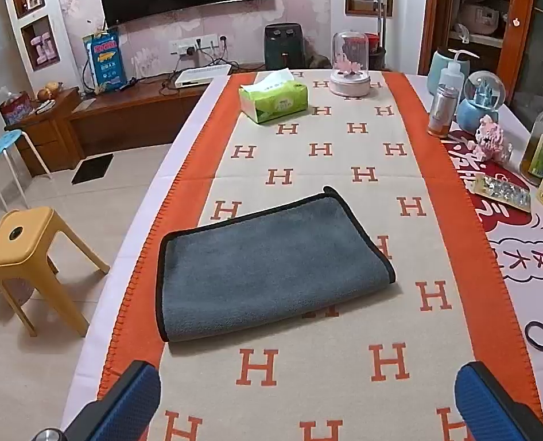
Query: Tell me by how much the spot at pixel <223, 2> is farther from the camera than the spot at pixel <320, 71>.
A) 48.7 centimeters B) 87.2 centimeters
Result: B
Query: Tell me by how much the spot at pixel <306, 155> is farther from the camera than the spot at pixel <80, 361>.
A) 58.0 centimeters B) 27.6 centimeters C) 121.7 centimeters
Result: B
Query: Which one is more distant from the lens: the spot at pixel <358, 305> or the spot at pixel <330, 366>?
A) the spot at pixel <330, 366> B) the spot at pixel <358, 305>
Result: B
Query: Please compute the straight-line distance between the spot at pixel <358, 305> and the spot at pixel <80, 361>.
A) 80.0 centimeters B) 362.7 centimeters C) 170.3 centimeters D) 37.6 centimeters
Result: D
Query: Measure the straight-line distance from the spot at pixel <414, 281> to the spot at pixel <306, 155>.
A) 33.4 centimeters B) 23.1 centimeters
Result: A
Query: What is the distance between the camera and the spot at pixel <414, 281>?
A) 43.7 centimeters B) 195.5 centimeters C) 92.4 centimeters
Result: A
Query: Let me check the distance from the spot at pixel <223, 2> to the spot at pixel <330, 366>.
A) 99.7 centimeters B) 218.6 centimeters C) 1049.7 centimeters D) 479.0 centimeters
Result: B
